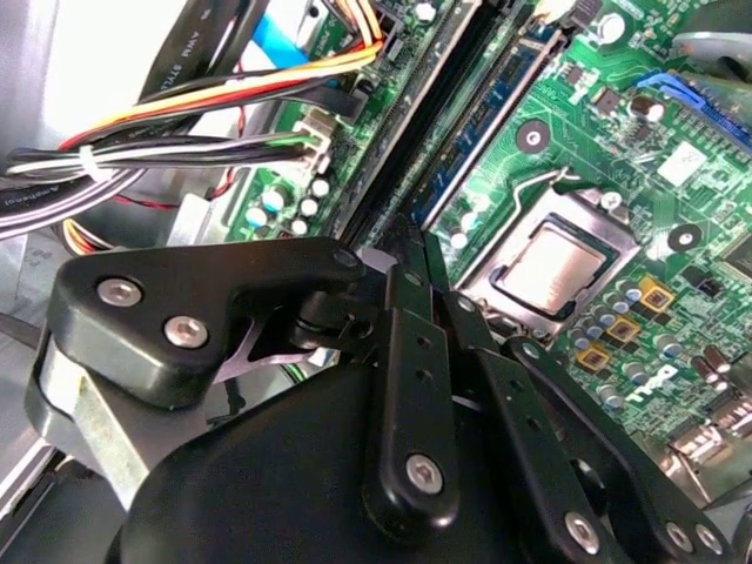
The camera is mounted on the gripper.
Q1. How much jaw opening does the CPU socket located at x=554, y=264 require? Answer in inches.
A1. 2.2 in

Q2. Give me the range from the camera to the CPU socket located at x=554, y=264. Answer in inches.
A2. 7.1 in

